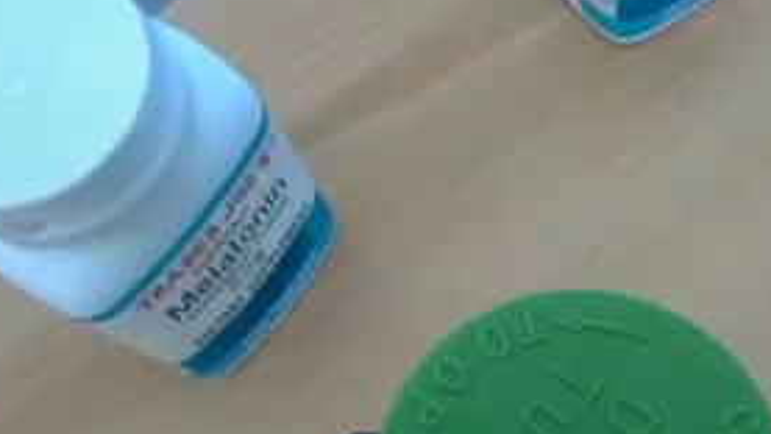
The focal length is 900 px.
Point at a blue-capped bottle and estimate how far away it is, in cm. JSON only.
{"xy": [93, 143], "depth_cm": 12.1}
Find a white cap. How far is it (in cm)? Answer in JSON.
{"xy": [32, 90], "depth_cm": 12.2}
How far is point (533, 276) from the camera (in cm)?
19.8
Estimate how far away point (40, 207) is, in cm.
12.2
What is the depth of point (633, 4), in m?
0.194
